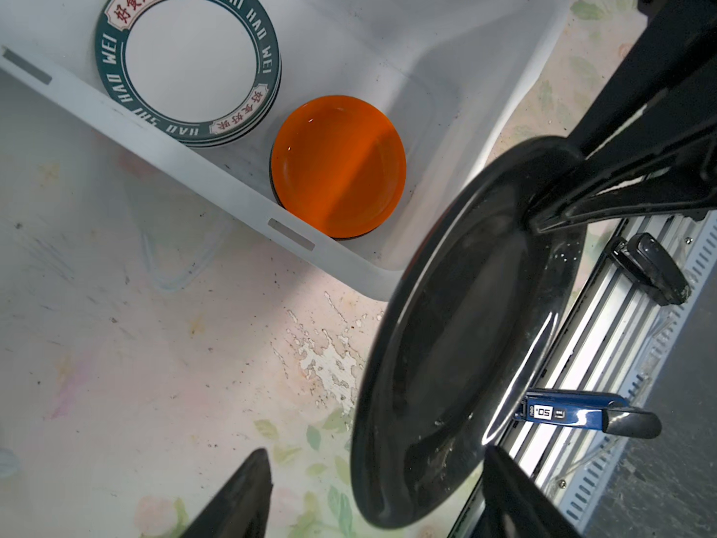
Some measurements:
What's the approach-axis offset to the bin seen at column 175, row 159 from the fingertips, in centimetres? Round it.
18 centimetres along the approach axis.
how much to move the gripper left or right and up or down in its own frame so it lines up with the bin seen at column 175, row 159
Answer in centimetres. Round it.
It's 14 centimetres left and 5 centimetres up.
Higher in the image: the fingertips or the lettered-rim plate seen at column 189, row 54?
The lettered-rim plate seen at column 189, row 54 is higher in the image.
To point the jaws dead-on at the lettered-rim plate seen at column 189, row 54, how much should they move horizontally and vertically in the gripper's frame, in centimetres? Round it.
Shift 20 centimetres left and 13 centimetres up.
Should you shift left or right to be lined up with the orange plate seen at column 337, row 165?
Going by the photo, left.
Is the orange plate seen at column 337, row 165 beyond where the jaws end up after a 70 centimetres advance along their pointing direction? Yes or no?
no
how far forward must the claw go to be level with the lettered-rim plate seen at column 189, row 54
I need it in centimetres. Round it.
It's 36 centimetres.
